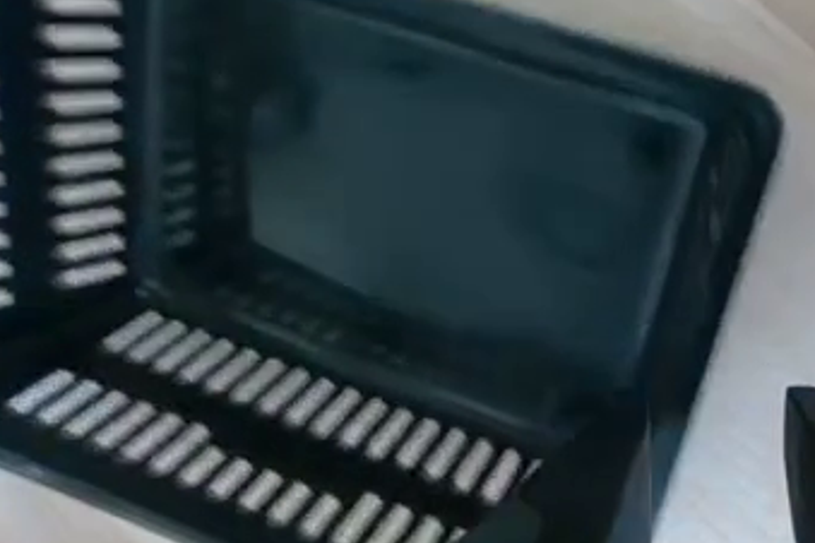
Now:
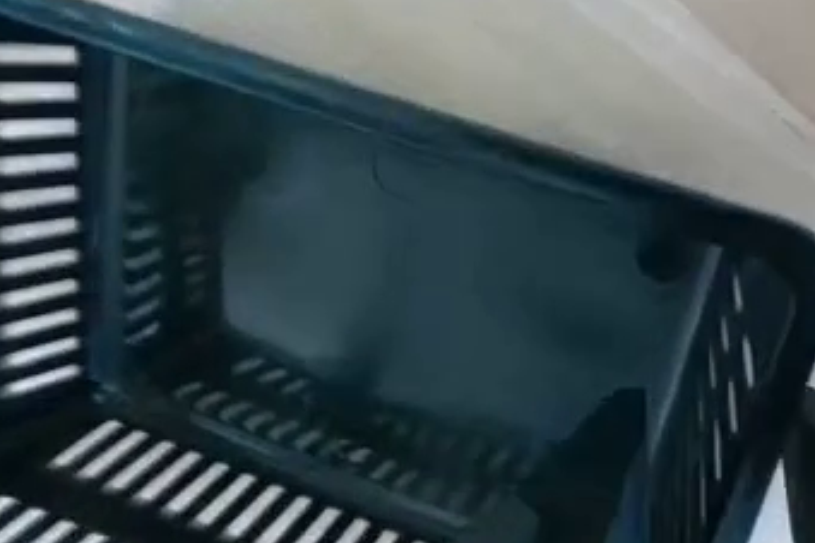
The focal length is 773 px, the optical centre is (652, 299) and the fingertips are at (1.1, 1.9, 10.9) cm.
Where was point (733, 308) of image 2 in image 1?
[710, 191]
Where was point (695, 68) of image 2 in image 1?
out of view
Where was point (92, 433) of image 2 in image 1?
[137, 320]
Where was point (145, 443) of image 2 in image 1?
[183, 331]
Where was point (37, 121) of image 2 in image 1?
[85, 30]
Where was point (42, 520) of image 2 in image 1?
[96, 389]
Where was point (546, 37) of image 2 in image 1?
out of view
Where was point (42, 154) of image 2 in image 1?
[90, 63]
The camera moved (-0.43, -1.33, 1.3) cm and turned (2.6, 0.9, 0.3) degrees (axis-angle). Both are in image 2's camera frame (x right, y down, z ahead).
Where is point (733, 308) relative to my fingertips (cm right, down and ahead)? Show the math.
Same point in image 1: (710, 191)
Lens distortion: small
With the camera's turn undone = (710, 191) rotated by (-2.6, -0.9, -0.3) degrees = (697, 226)
Shift in y = 226 - 308 = -82 px
Pixels from centre = 226 - 299 = -73 px
Depth = (focal length × move down - pixels from centre × move ahead) / shift = (773 × (-1.33) - (-73) × 1.3) / (-82) = (-1028.09 - (-94.9)) / (-82) = -933.19 / (-82) = 11.4 cm
Right of the camera = (x - centre x) × depth / focal length = (733 - 652) × 11.4 / 773 = 1.2 cm
Down from the camera = (y - centre y) × depth / focal length = (308 - 299) × 11.4 / 773 = 0.1 cm
From the fingertips = (right, down, depth) - fingertips = (1.2, 0.1, 11.4) - (1.1, 1.9, 10.9) = (0.1, -1.8, 0.5) cm
Between the fingers? maybe
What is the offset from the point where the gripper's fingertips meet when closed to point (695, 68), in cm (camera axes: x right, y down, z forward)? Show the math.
Same point in image 1: out of view, so can't triangulate
Depth ≈ 11.8 cm
Right of the camera = (x - centre x) × depth / focal length = (695 - 652) × 11.8 / 773 = 0.7 cm
Down from the camera = (y - centre y) × depth / focal length = (68 - 299) × 11.8 / 773 = -3.5 cm
From the fingertips = (right, down, depth) - fingertips = (0.7, -3.5, 11.8) - (1.1, 1.9, 10.9) = (-0.4, -5.4, 0.9) cm
Between the fingers? no
